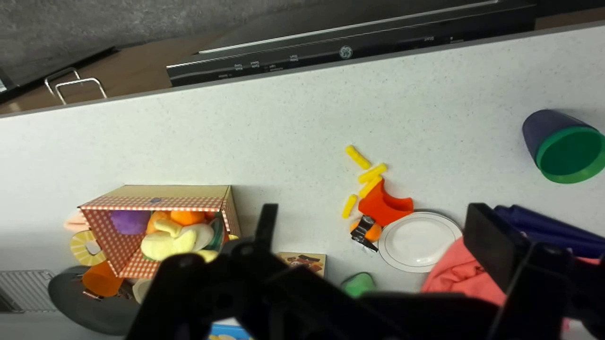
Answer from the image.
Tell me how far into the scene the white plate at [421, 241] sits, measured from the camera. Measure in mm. 675 mm
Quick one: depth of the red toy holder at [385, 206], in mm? 620 mm
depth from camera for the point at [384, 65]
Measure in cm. 51.1 cm
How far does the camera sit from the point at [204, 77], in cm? 62.9 cm
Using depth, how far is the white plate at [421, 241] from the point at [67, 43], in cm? 178.6 cm
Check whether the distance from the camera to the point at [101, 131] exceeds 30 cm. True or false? True
